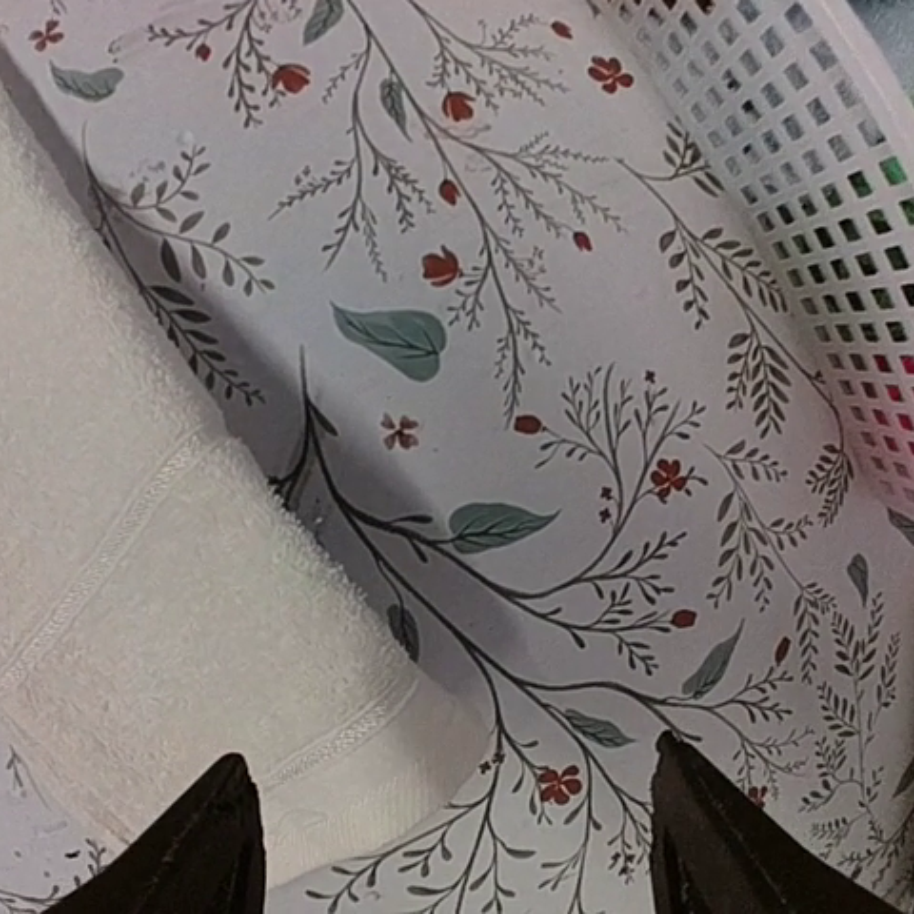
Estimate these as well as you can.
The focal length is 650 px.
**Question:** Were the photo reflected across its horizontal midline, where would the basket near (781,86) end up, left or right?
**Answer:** right

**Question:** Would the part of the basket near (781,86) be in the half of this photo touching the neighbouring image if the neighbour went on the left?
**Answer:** no

